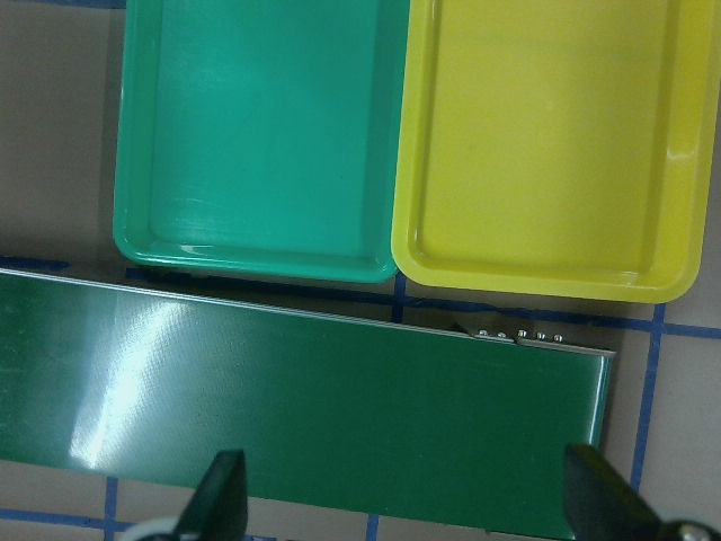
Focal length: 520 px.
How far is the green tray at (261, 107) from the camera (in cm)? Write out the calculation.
Real size: about 23.7 cm
Edge pixels: (119, 128), (396, 141)
Size in the image = sqrt((396 - 119)^2 + (141 - 128)^2) = 277 px
Depth = focal length * real size / size in the image = 520 * 23.7 / 277 = 44.5 cm
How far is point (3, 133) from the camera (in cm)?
46.9
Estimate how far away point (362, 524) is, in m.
0.49
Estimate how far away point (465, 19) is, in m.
0.46
